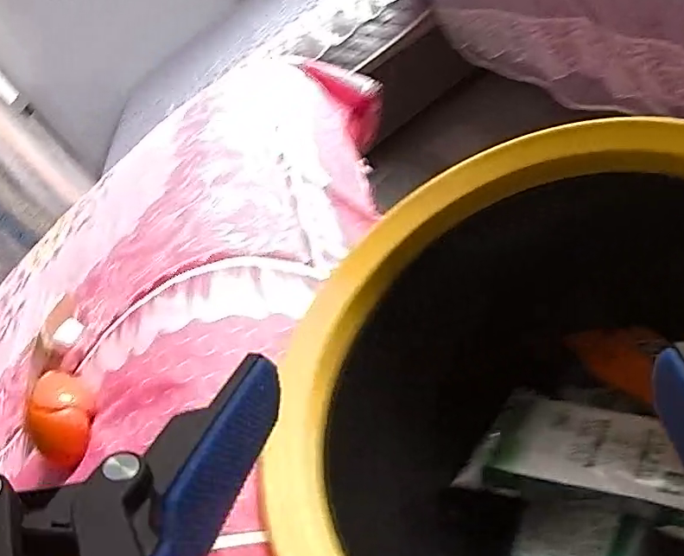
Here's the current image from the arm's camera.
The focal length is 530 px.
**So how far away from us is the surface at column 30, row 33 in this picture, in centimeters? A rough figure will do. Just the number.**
166

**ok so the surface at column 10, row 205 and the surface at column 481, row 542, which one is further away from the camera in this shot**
surface at column 10, row 205

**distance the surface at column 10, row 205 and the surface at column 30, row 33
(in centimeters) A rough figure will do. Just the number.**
72

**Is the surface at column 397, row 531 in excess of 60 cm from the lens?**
nope

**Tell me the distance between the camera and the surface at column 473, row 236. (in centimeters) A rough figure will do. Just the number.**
28

